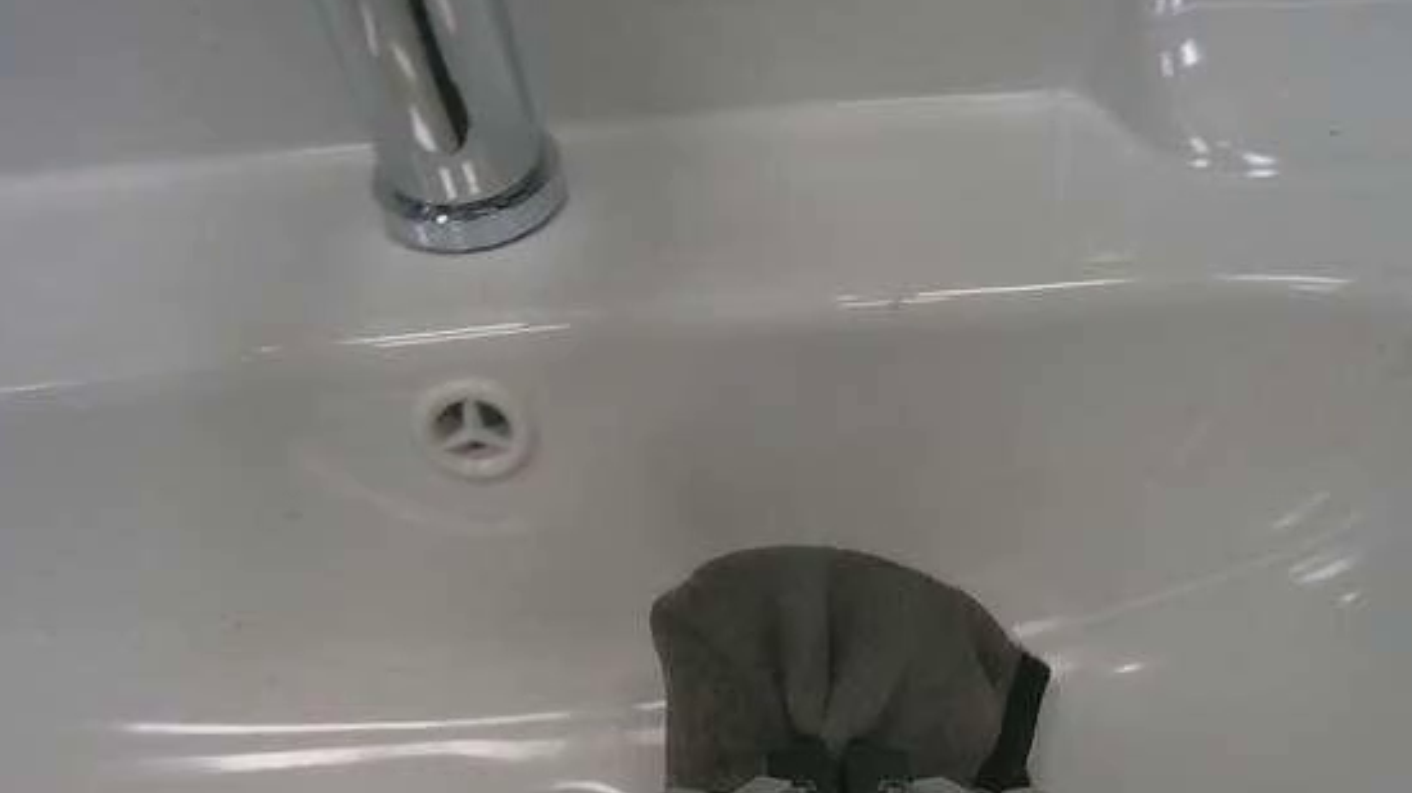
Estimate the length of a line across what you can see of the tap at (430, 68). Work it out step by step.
True size: about 4.1 cm
Edge pixels: (356, 93), (514, 42)
Size in the image = sqrt((514 - 356)^2 + (93 - 42)^2) = 166 px
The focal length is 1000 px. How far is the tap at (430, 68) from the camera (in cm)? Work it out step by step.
Depth = focal length * true size / size in the image = 1000 * 4.1 / 166 = 24.7 cm
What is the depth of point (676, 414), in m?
0.245
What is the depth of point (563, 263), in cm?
24.3
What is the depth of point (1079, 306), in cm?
24.0
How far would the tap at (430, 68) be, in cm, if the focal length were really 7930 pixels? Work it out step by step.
Depth = focal length * true size / size in the image = 7930 * 4.1 / 166 = 195.9 cm
